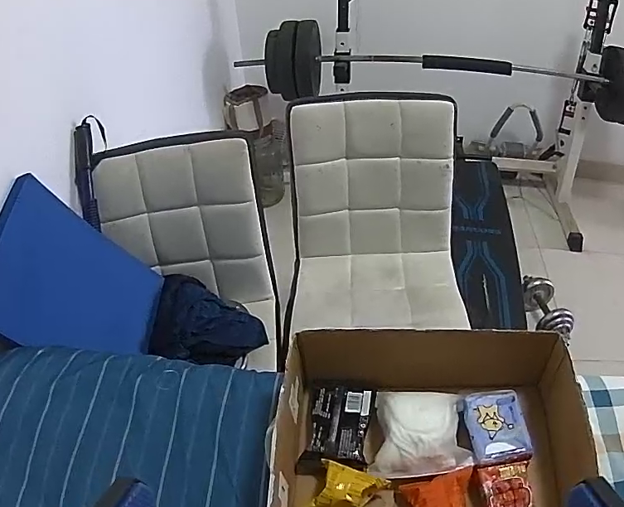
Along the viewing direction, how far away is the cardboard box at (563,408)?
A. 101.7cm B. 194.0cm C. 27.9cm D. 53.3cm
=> D
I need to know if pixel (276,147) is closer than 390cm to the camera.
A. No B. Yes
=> B
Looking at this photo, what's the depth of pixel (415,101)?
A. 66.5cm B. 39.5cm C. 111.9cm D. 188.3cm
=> C
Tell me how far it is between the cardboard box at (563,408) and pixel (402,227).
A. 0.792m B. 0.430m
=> A
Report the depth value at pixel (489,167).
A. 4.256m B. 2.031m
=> B
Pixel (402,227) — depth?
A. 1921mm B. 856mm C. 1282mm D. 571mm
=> C
